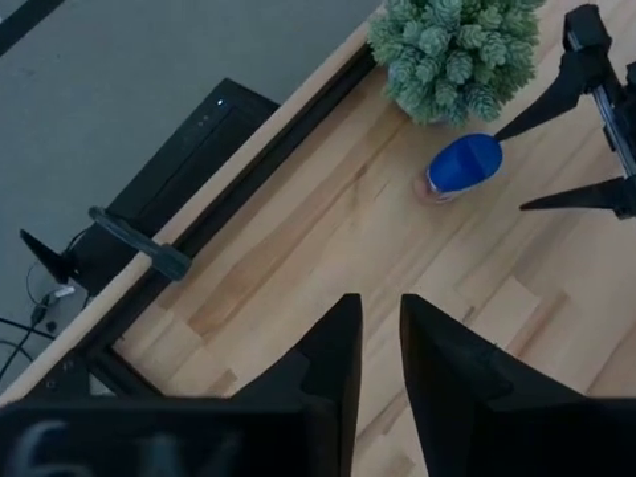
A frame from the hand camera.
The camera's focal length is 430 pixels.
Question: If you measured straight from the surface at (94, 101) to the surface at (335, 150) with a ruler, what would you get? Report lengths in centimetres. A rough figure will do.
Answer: 115 cm

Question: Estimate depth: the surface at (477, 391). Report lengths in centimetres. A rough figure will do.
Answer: 6 cm

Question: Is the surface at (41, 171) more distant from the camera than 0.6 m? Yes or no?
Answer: yes

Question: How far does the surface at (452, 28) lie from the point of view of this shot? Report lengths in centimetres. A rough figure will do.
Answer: 33 cm

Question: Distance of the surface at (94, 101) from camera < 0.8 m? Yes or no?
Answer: no

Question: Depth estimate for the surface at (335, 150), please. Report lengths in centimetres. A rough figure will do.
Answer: 44 cm

